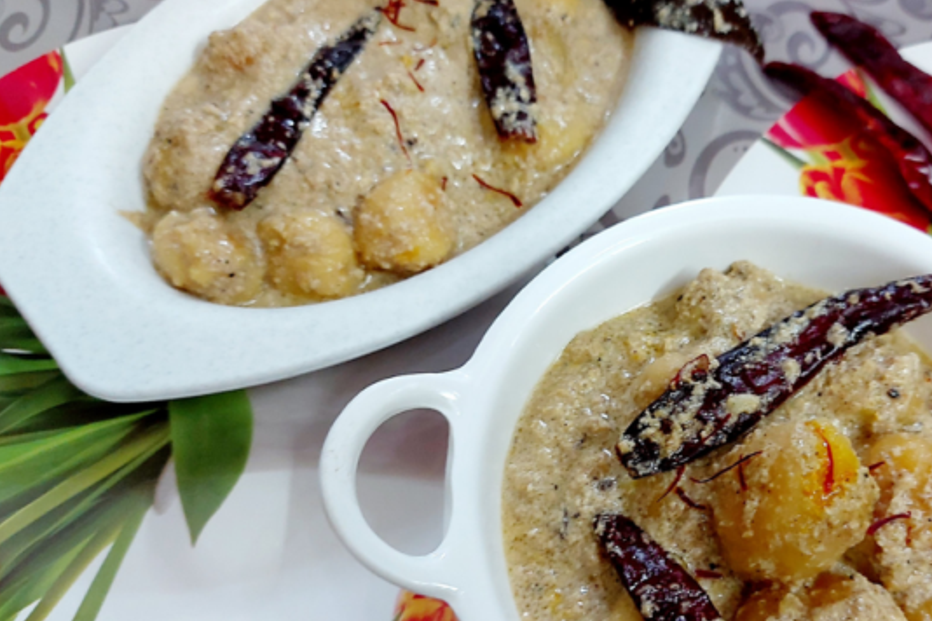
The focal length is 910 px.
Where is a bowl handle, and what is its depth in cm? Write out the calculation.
Pixel: (344, 480)
Edge pixels: (383, 381), (395, 583)
Size in the image = √((395 - 383)² + (583 - 381)²) = 202 px
Actual size ≈ 4.1 cm
Depth = focal length × actual size / size in the image = 910 × 4.1 / 202 = 18.5 cm
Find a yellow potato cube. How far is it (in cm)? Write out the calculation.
Pixel: (794, 504)
Edge pixels: (735, 571), (849, 442)
Size in the image = √((849 - 735)² + (571 - 442)²) = 172 px
Actual size ≈ 3.6 cm
Depth = focal length × actual size / size in the image = 910 × 3.6 / 172 = 19.0 cm
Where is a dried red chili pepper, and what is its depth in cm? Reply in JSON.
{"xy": [770, 372], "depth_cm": 21.0}
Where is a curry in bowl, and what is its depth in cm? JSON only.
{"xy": [770, 534], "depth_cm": 18.9}
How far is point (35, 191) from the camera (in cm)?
25.5
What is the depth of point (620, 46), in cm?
30.4
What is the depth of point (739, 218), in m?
0.22
